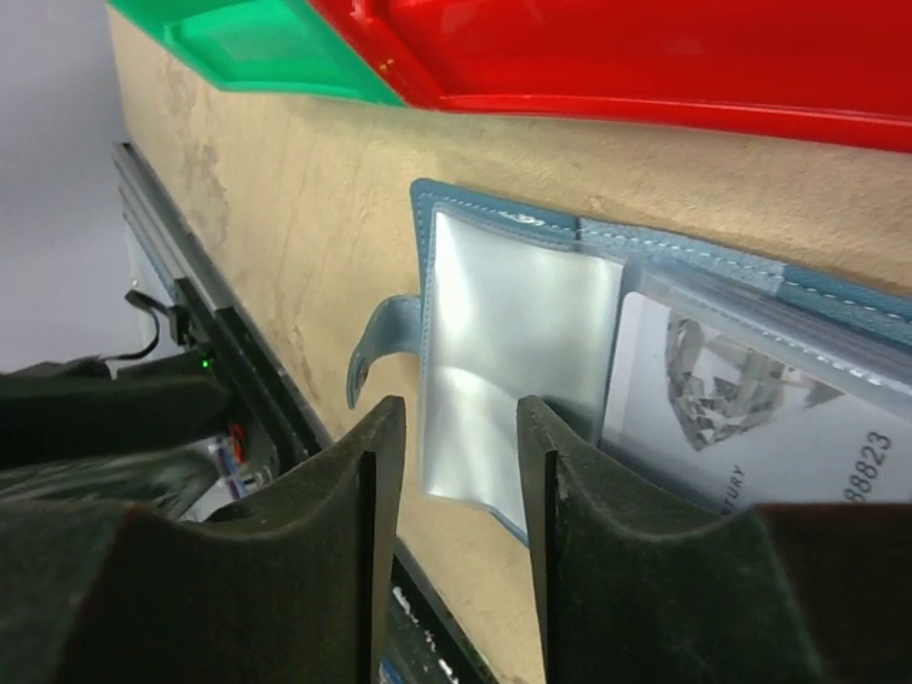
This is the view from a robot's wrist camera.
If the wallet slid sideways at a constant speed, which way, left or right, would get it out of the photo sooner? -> right
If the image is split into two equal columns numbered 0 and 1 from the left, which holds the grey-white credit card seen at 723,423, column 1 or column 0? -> column 1
